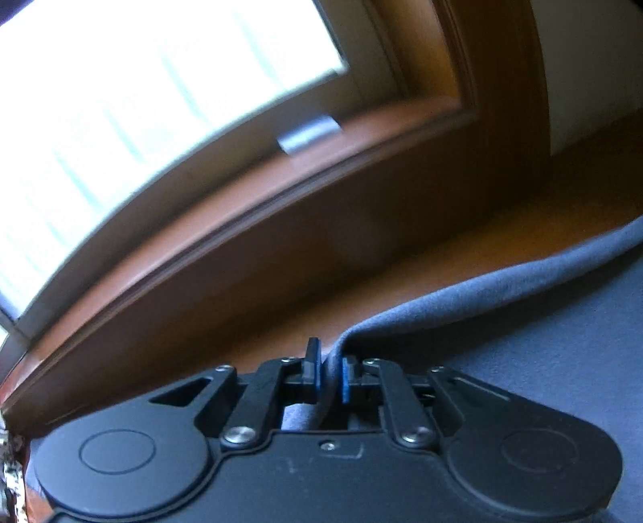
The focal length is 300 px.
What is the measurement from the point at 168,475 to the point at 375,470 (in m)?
0.041

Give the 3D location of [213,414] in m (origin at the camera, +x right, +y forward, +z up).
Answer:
(-0.030, 0.070, -0.035)

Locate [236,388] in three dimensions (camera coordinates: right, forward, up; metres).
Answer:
(-0.028, 0.088, -0.034)

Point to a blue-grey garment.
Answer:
(502, 322)

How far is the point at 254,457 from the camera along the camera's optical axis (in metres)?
0.053

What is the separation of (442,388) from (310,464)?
0.154ft

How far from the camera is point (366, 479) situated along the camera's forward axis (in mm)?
48

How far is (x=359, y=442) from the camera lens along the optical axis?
5.8 cm

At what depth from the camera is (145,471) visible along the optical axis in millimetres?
43

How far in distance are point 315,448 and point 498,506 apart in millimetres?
39

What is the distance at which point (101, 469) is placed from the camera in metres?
0.039

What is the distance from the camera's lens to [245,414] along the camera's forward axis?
0.066 metres

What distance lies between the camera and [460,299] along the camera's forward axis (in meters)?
0.128

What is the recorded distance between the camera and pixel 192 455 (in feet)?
0.162
